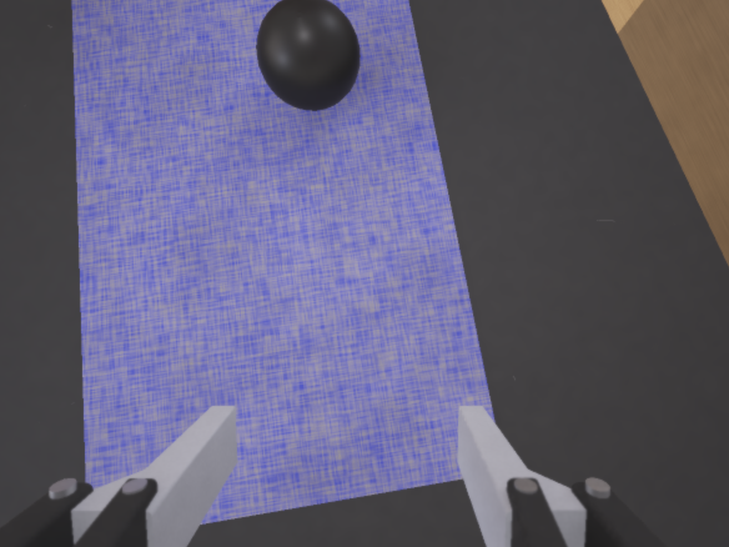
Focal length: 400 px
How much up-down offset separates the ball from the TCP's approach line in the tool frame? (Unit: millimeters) up 161mm
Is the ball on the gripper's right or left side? left
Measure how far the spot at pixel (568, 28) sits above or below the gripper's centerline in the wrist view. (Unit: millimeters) up 207mm
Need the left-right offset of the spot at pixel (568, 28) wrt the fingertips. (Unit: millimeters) right 145mm
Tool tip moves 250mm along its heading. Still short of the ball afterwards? no
